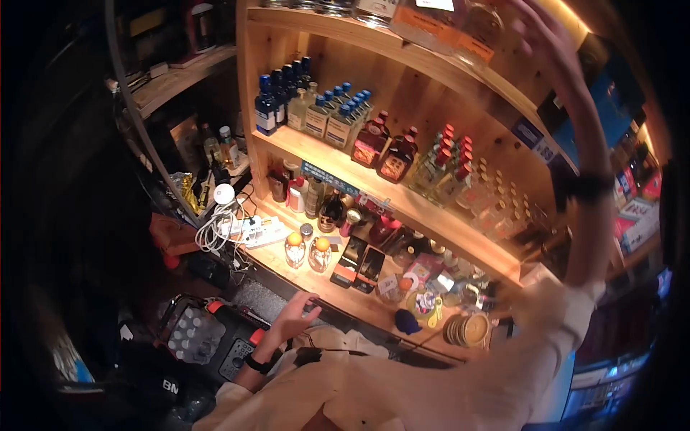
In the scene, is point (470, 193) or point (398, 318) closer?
point (470, 193)

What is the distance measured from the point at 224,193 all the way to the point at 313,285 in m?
0.488

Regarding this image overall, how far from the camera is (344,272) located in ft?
2.574

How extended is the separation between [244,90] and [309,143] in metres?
0.243

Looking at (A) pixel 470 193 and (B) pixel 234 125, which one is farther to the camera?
(B) pixel 234 125

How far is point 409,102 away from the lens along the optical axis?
0.568 metres

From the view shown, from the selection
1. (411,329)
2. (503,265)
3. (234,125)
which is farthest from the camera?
(234,125)

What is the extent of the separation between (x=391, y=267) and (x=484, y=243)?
0.407m

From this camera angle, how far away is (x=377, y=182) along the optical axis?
1.902ft

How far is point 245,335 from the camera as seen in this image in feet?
2.341

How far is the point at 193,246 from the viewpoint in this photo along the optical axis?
987 mm

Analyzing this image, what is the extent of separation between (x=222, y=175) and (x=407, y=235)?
2.422ft

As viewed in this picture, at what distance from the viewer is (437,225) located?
559 mm

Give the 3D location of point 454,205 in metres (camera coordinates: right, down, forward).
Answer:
(0.347, -0.029, 0.619)

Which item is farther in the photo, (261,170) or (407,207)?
(261,170)

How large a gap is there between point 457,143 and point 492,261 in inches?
14.57

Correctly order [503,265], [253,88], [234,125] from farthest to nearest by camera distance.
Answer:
[234,125] → [503,265] → [253,88]

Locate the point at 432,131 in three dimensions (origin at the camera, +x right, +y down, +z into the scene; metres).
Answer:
(0.275, -0.254, 0.597)

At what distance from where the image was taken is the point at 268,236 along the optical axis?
0.793 metres

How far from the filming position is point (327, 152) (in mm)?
603

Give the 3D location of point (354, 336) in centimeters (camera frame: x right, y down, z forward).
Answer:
(3.6, 36.9, 59.4)

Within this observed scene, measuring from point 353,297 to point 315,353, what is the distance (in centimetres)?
36.8

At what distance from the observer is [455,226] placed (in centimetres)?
56.9
